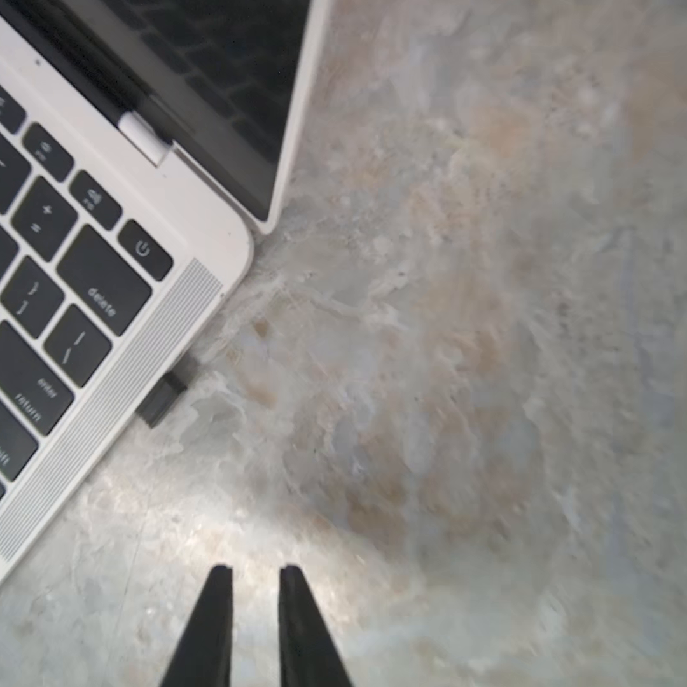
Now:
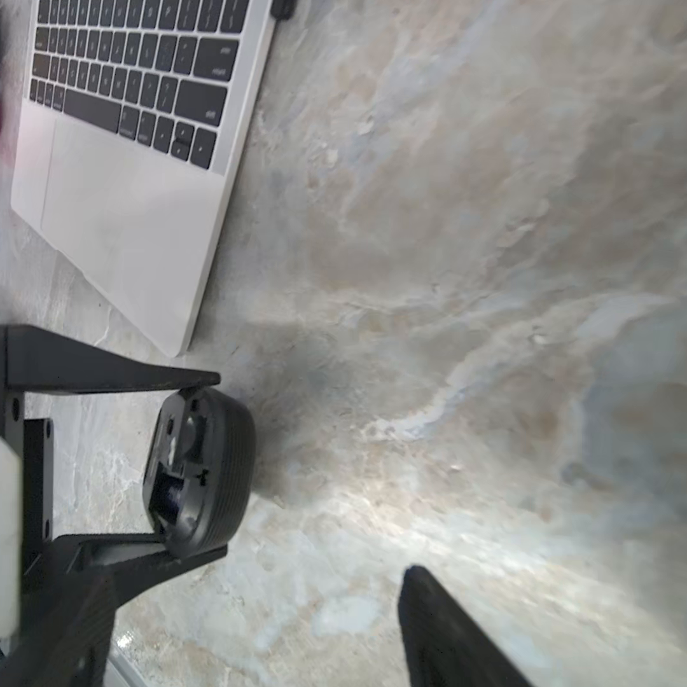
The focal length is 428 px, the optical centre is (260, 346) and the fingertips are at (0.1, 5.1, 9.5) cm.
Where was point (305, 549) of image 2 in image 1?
out of view
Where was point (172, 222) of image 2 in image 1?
out of view
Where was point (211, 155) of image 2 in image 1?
out of view
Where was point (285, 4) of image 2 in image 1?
[159, 408]
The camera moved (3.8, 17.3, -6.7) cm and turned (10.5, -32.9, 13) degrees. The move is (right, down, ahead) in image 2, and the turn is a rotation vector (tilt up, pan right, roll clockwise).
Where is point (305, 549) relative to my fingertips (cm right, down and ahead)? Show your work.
Same point in image 1: out of view, so can't triangulate
Estimated depth ≈ 18.9 cm
Right of the camera ≈ 2.0 cm
Down from the camera ≈ 8.4 cm
Offset = (right, down, depth) - fingertips = (2.0, 8.4, 18.9) - (0.1, 5.1, 9.5) = (1.9, 3.3, 9.4) cm
Is that point where the fingertips would close? no
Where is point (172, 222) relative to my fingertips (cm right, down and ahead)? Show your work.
Same point in image 1: out of view, so can't triangulate
Estimated depth ≈ 23.7 cm
Right of the camera ≈ -4.9 cm
Down from the camera ≈ -6.4 cm
Offset = (right, down, depth) - fingertips = (-4.9, -6.4, 23.7) - (0.1, 5.1, 9.5) = (-5.0, -11.5, 14.2) cm
Is that point where the fingertips would close? no
